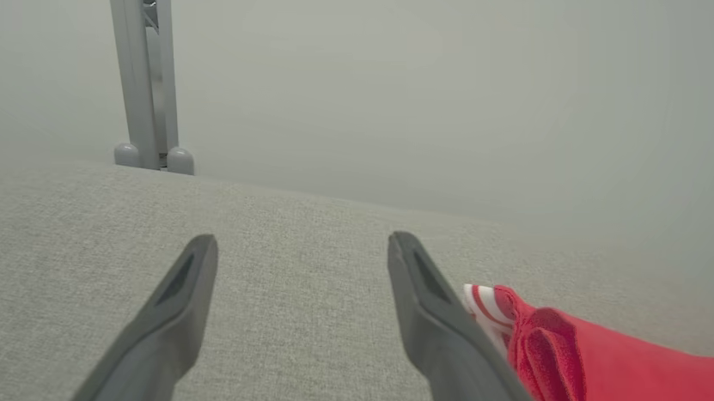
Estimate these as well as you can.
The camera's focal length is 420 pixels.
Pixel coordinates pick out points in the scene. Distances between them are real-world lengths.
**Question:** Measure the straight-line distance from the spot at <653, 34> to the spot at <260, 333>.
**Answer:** ~54.0 centimetres.

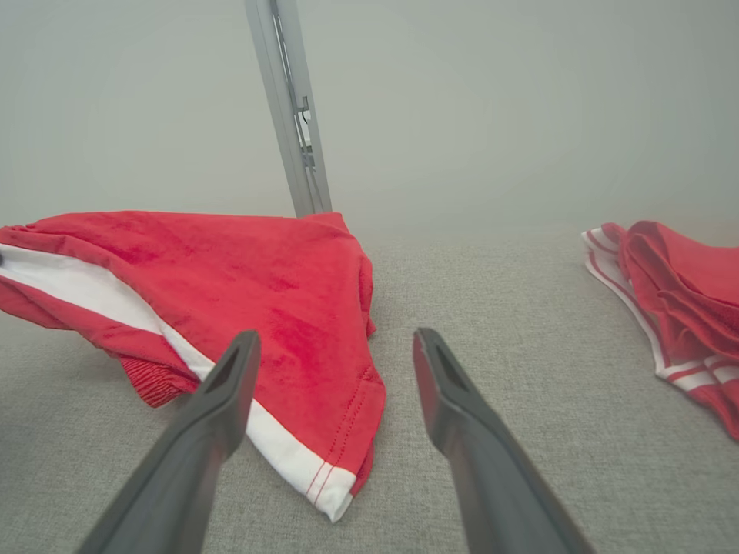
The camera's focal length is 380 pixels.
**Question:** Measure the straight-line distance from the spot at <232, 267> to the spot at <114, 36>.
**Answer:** ~60.9 centimetres.

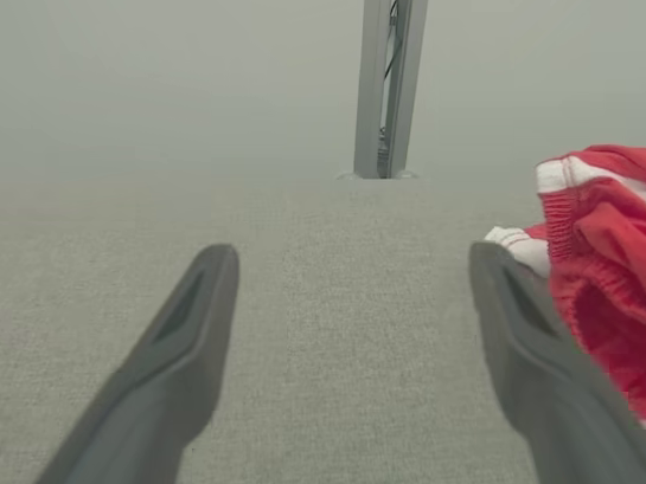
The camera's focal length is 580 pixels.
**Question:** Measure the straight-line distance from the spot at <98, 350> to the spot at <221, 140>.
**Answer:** ~47.6 centimetres.

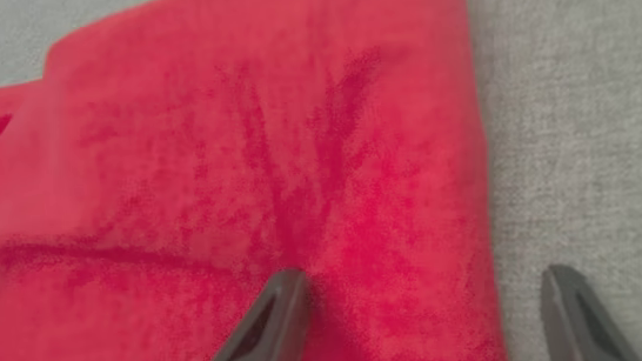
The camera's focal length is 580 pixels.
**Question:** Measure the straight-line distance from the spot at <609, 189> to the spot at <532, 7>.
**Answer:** ~4.7 centimetres.

